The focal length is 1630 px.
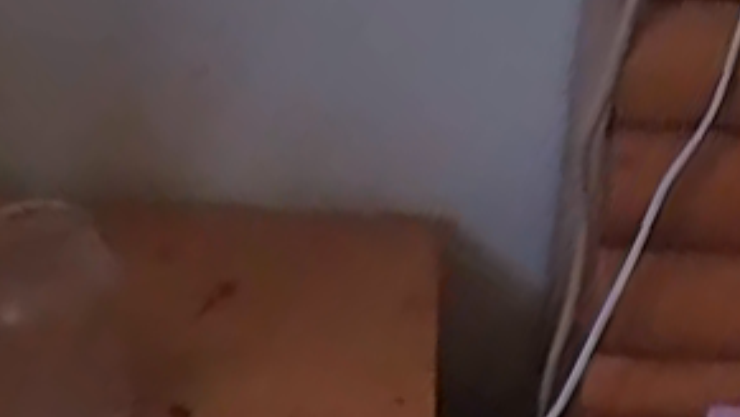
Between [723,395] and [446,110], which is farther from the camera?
[446,110]

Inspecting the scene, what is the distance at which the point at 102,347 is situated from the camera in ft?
2.61

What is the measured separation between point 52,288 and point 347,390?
0.18m

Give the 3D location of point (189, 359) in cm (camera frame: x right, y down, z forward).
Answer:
(-10.0, 8.4, 90.1)

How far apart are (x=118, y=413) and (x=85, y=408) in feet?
0.06

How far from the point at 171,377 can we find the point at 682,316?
0.906ft

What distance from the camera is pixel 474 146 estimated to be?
96.5cm

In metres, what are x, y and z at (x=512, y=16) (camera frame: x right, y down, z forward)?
(0.073, -0.099, 0.849)

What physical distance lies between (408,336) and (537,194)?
11.8 cm

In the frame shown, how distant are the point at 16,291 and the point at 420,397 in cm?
23.2

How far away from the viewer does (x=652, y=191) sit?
71.1 centimetres

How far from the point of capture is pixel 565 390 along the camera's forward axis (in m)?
0.83

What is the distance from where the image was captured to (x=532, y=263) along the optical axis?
100.0 centimetres

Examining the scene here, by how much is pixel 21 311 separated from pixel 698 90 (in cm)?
33.1

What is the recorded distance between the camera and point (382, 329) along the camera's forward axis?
918 mm

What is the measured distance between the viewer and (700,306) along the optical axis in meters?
0.81

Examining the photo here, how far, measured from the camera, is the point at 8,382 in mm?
807

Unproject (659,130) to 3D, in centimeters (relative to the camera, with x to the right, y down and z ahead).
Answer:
(13.7, -3.6, 77.7)

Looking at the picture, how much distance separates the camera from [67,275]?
2.537 feet
